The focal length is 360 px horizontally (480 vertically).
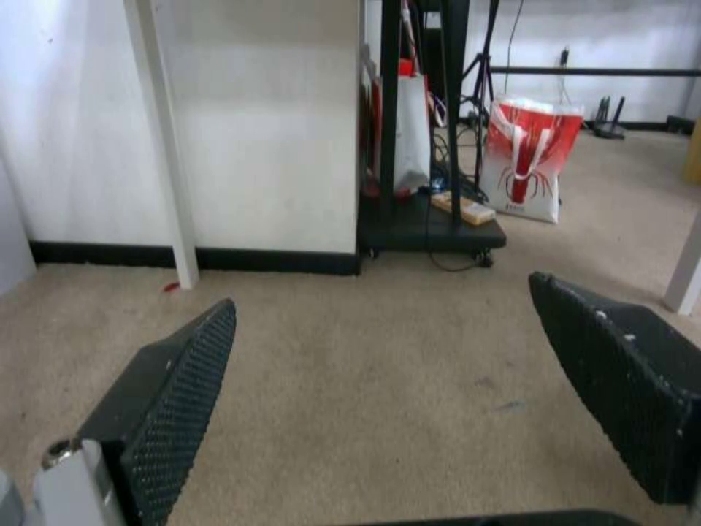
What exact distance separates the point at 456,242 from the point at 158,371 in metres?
0.936

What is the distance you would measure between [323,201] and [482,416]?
1.670 feet

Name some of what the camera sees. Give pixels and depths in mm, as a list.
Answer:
- red-and-white carrier bag [529,156]: 1193 mm
- black stand [431,227]: 993 mm

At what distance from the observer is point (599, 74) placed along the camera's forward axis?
237.7 centimetres

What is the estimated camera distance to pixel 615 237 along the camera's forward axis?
1182 mm

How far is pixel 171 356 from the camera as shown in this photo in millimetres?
83

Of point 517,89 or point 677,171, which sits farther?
point 517,89

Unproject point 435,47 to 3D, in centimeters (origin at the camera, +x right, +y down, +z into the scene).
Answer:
(55.5, -115.0, 248.2)

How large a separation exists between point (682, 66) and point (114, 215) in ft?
11.470

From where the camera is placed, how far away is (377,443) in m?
0.549

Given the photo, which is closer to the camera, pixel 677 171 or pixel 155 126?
pixel 155 126

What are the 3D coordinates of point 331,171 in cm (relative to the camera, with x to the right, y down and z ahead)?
(-5.8, -17.2, 85.4)

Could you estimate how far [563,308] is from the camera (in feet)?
0.327

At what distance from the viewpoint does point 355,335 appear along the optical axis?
29.64 inches

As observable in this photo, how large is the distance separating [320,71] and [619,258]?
3.117 feet

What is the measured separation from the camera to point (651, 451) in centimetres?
7.1

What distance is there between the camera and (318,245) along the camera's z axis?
923 mm

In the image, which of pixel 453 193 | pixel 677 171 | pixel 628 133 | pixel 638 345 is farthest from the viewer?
pixel 628 133
